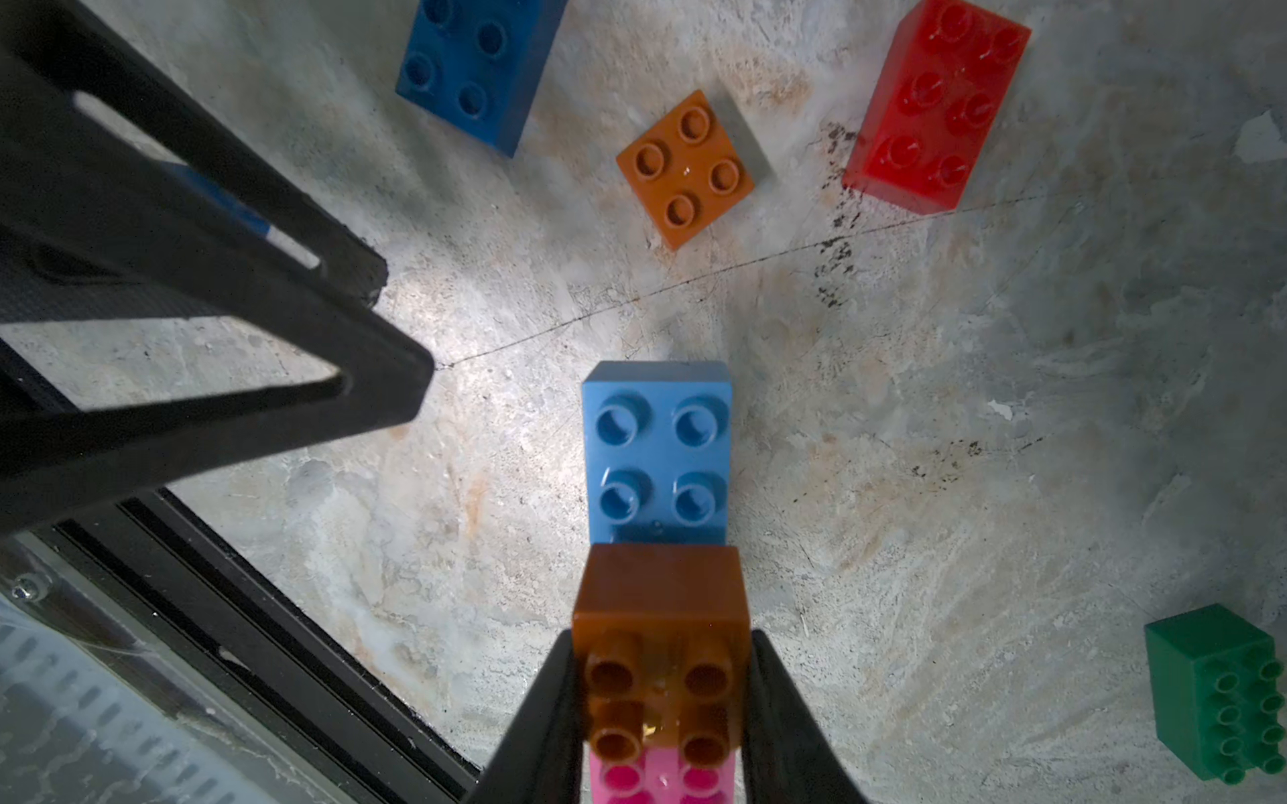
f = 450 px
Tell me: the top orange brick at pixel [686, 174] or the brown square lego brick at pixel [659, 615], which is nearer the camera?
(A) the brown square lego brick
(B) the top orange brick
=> A
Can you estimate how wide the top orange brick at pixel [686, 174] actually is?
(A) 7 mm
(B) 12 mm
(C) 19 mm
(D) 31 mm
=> D
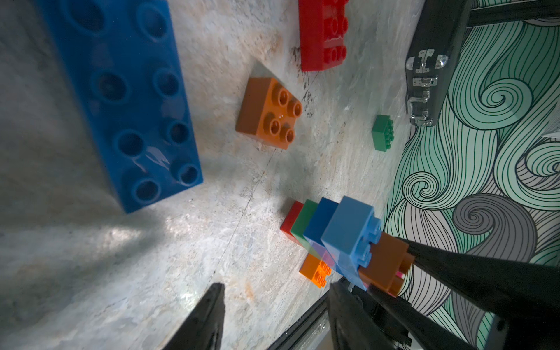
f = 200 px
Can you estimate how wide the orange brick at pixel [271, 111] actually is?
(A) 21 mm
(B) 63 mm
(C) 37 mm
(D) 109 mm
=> C
